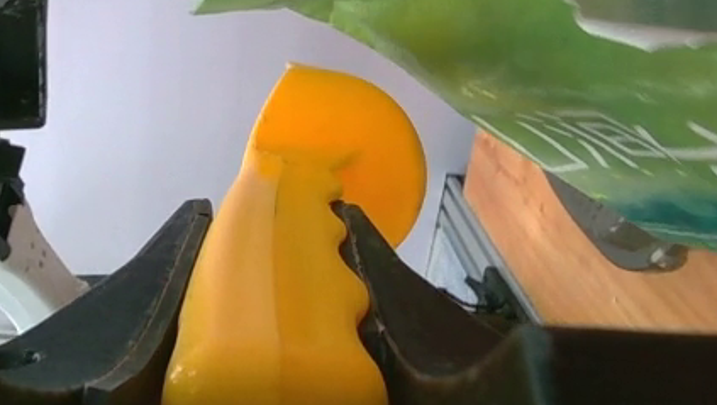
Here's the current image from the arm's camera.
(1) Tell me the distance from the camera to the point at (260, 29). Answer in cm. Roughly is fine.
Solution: 88 centimeters.
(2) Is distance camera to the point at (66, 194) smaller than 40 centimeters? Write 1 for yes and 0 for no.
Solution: 0
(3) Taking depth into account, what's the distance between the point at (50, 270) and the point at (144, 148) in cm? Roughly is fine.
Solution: 38 centimeters.
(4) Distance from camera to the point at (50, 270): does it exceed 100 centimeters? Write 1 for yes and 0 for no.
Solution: 0
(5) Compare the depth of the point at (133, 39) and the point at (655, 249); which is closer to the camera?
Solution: The point at (655, 249).
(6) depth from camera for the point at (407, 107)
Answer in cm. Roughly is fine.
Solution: 95 centimeters.
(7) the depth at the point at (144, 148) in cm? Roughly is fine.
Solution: 93 centimeters.
